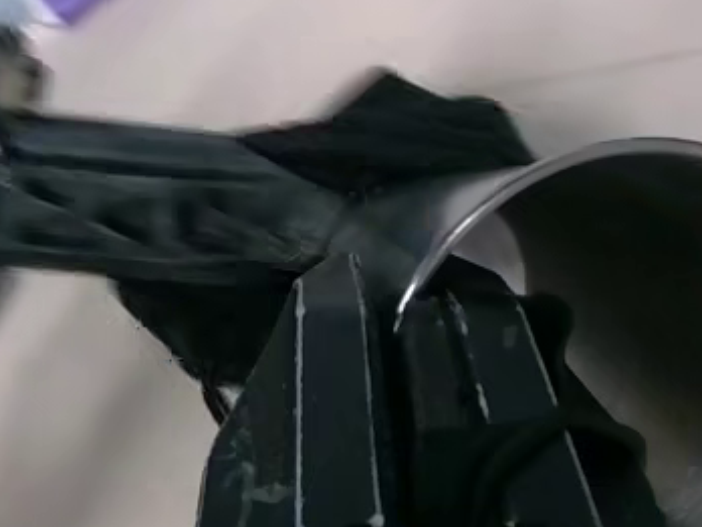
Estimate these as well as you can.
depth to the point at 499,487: 6 cm
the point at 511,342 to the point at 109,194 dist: 7 cm
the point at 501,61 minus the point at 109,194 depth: 16 cm
